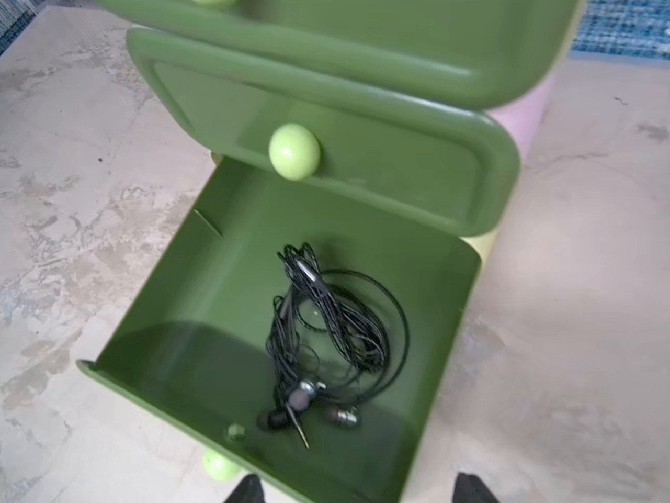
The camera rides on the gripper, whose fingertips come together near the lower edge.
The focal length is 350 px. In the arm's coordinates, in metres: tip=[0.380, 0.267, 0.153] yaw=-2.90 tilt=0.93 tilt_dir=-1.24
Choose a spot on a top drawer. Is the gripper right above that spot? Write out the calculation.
Top drawer: pixel (457, 45)
Spot straight below the gripper: (386, 491)
Gap right in the image ≈ 0.032 m
Gap up in the image ≈ 0.108 m
Image right, in the arm's axes = (cos(yaw), sin(yaw)) = (cos(-2.90), sin(-2.90)) = (-0.971, -0.239)
Image up, in the arm's axes = (-sin(yaw), cos(yaw)) = (0.239, -0.971)
Move = gap right × image right + gap up × image up = 0.032 × (-0.971, -0.239) + 0.108 × (0.239, -0.971) = (-0.005, -0.113) m
New position = tip + move = (0.380, 0.267) + (-0.005, -0.113) = (0.375, 0.154) m
Length of the move = √((-0.005)² + (-0.113)²) = 0.113 m
Lined up (within 0.02 m)? 0.113 ≥ 0.02, so no
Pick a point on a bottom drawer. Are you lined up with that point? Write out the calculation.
Bottom drawer: pixel (185, 359)
Spot straight below the gripper: (386, 491)
Gap right in the image ≈ -0.147 m
Gap up in the image ≈ 0.080 m
Image right, in the arm's axes = (cos(yaw), sin(yaw)) = (cos(-2.90), sin(-2.90)) = (-0.971, -0.239)
Image up, in the arm's axes = (-sin(yaw), cos(yaw)) = (0.239, -0.971)
Move = gap right × image right + gap up × image up = -0.147 × (-0.971, -0.239) + 0.080 × (0.239, -0.971) = (0.162, -0.043) m
New position = tip + move = (0.380, 0.267) + (0.162, -0.043) = (0.542, 0.224) m
Length of the move = √(0.162² + (-0.043)²) = 0.168 m
Lined up (within 0.02 m)? 0.168 ≥ 0.02, so no
